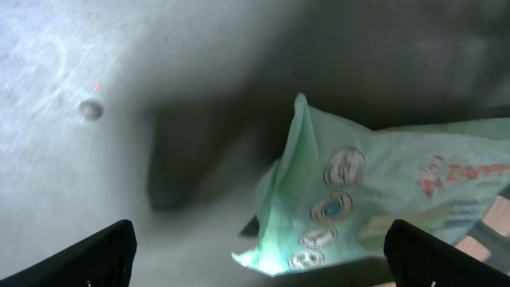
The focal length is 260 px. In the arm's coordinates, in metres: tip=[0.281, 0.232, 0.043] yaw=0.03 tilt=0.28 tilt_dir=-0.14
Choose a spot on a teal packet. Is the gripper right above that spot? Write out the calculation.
Teal packet: at (356, 178)
Going straight down, the gripper lands at: (241, 199)
Offset right in the image ≈ 0.031 m
Offset up in the image ≈ 0.026 m
Image right, in the arm's axes = (cos(yaw), sin(yaw)) = (cos(0.03), sin(0.03)) = (1.000, 0.030)
Image up, in the arm's axes = (-sin(yaw), cos(yaw)) = (-0.030, 1.000)
Move = offset right × image right + offset up × image up = 0.031 × (1.000, 0.030) + 0.026 × (-0.030, 1.000) = (0.030, 0.027) m
New position = tip + move = (0.281, 0.232) + (0.030, 0.027) = (0.311, 0.259) m
Distance to move = √(0.030² + 0.027²) = 0.040 m
Lined up (within 0.02 m)? 0.040 ≥ 0.02, so no
